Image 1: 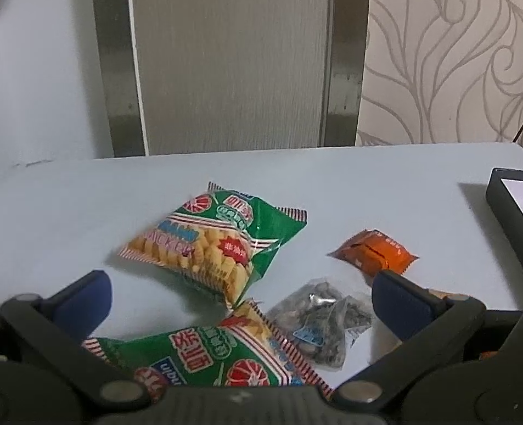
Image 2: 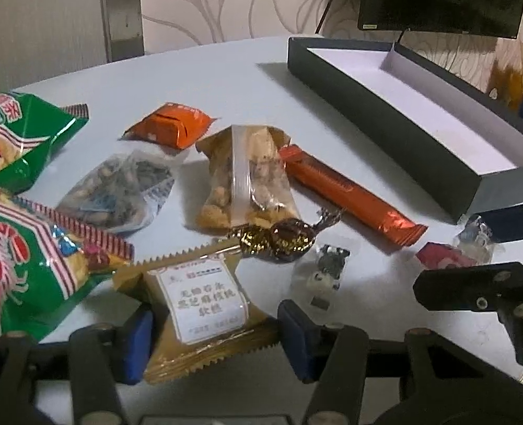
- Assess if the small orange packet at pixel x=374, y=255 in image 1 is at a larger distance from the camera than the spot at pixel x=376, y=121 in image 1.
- no
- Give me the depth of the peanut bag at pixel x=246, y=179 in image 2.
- 23.5cm
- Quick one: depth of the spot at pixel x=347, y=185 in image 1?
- 49.1cm
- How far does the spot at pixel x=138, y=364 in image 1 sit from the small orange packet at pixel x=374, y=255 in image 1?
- 22.9cm
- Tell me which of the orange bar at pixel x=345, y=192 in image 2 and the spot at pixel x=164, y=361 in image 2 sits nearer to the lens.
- the spot at pixel x=164, y=361 in image 2
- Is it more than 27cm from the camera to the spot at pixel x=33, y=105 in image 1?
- yes
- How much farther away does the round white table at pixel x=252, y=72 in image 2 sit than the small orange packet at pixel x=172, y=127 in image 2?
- 15.6cm
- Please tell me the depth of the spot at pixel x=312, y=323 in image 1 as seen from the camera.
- 29.8cm
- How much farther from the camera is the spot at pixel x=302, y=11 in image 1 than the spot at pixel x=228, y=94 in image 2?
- 12.5cm
